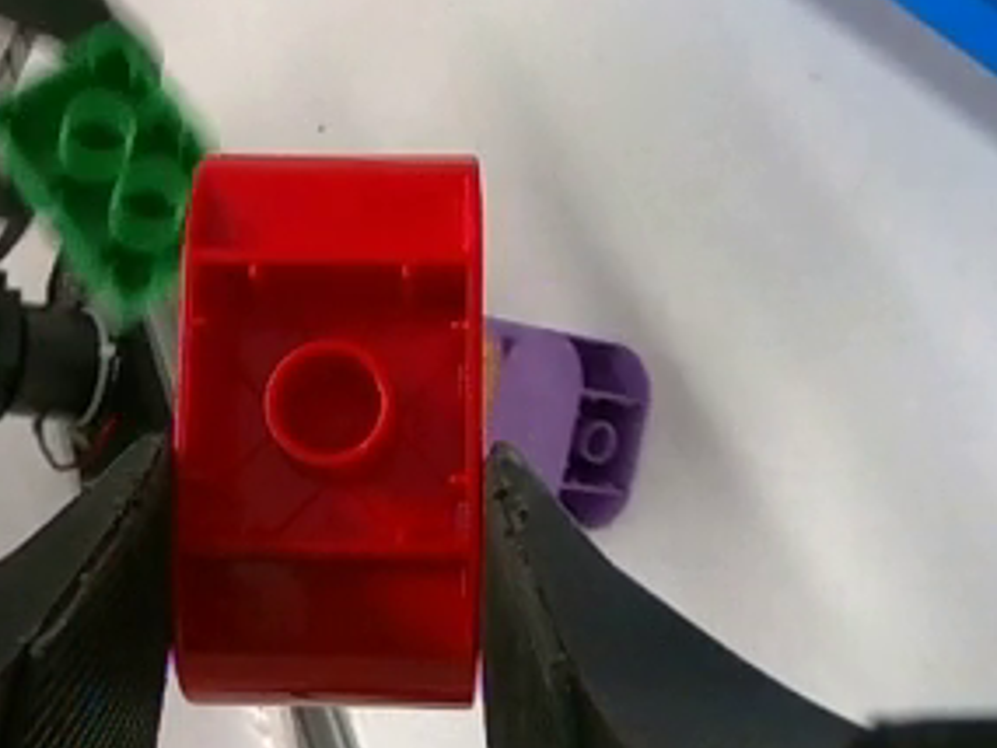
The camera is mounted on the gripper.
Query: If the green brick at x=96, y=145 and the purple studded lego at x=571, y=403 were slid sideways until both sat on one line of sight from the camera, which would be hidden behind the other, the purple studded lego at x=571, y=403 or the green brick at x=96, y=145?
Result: the purple studded lego
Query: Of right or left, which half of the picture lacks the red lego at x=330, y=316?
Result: right
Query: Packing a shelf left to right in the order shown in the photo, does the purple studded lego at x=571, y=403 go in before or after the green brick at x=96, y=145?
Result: after
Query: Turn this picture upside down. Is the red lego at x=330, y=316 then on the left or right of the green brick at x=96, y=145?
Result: left
